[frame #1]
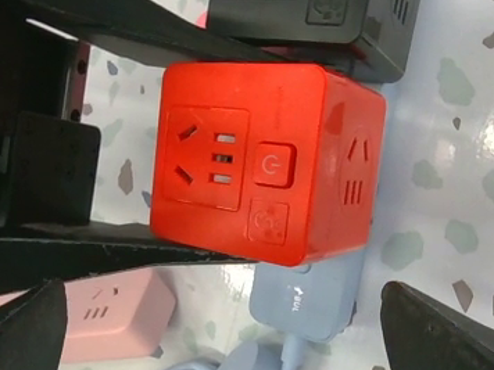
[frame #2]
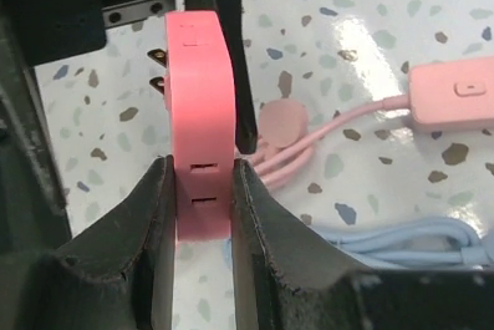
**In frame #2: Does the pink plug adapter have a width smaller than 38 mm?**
yes

